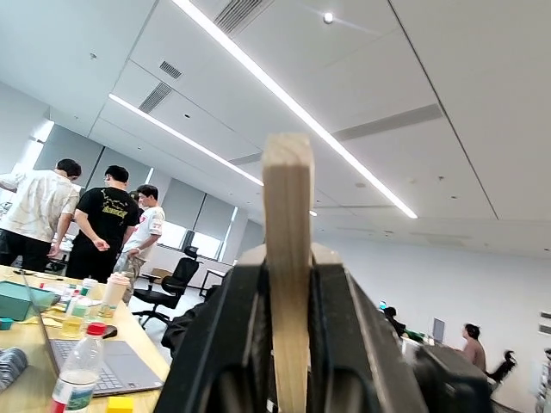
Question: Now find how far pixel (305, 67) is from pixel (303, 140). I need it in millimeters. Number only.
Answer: 2419

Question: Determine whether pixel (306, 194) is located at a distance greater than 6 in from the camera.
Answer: No

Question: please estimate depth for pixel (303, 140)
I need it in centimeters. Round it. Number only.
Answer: 7

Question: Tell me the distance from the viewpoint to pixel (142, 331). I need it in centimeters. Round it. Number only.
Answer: 112

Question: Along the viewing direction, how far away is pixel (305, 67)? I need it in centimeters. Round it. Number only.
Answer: 212

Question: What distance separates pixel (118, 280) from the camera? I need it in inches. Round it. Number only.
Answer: 48

